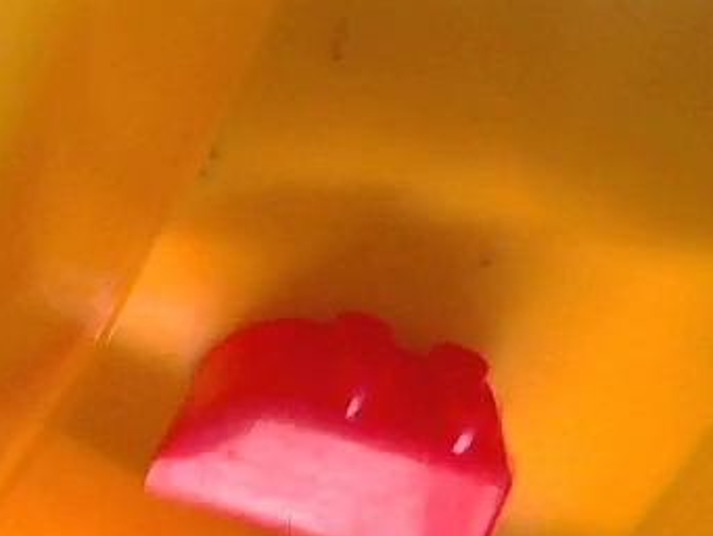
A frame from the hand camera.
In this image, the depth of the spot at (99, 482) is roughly 13.7 cm.
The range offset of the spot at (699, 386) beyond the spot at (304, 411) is 3.1 cm.
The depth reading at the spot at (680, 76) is 12.8 cm.
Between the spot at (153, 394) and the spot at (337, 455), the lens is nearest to the spot at (337, 455).
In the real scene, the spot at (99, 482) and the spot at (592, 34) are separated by 10.7 cm, point to point.
